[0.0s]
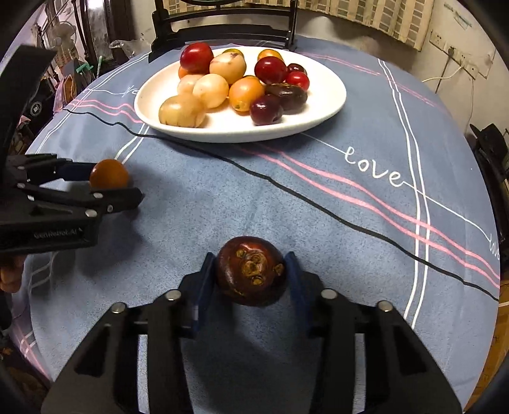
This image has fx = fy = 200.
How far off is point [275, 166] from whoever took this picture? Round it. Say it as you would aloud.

sixteen centimetres

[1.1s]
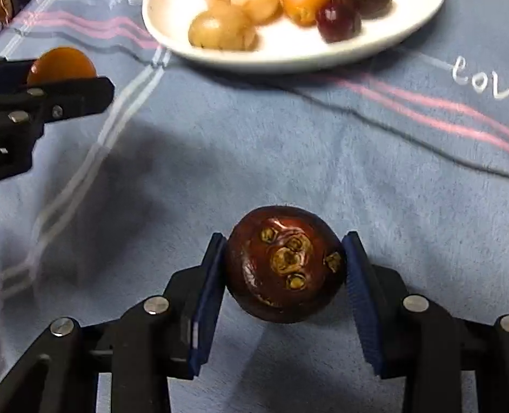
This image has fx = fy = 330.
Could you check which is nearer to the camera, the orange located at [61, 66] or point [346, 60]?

the orange located at [61, 66]

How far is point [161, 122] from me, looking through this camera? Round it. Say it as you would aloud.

twenty-two centimetres

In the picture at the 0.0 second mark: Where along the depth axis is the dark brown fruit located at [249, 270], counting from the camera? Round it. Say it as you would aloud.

ten centimetres

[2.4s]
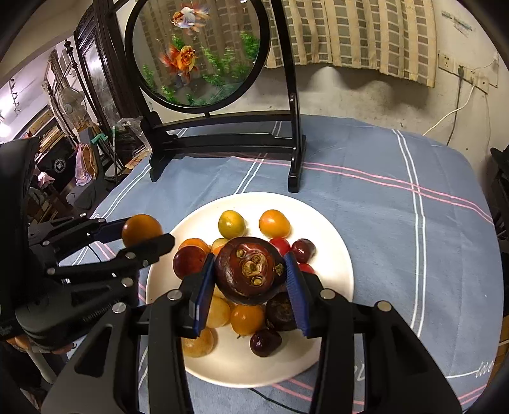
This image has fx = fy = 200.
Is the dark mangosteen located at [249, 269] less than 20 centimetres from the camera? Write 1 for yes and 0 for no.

1

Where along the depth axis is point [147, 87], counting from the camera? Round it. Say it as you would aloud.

thirty-one centimetres

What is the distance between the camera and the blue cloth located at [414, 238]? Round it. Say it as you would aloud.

twenty centimetres

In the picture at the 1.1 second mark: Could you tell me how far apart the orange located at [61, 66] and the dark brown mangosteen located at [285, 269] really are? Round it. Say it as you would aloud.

thirteen centimetres

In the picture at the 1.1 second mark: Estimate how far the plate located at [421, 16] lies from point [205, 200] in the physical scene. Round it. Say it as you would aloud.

seventeen centimetres

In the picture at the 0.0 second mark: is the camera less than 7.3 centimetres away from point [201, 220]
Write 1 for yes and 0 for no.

0

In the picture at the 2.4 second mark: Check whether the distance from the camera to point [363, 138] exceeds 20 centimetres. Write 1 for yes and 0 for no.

1

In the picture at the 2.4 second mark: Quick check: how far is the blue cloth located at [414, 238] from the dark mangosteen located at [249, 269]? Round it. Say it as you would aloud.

twenty-five centimetres

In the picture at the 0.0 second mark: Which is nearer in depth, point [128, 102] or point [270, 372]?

point [270, 372]

